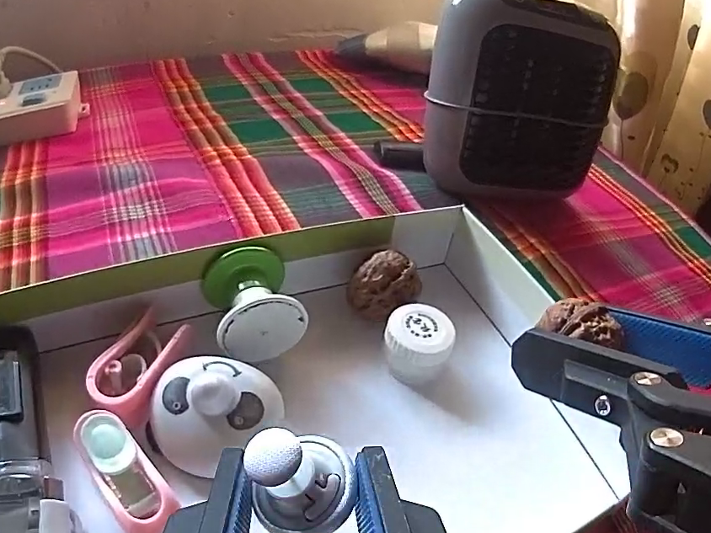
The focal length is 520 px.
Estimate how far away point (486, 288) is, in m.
0.223
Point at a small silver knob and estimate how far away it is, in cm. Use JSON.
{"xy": [296, 492], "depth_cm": 10.5}
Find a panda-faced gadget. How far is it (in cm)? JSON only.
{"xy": [212, 403], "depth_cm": 16.0}
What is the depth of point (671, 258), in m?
0.287
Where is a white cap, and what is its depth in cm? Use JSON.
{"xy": [418, 339], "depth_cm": 18.9}
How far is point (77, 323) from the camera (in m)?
0.187
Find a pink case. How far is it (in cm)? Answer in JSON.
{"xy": [125, 476], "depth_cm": 14.1}
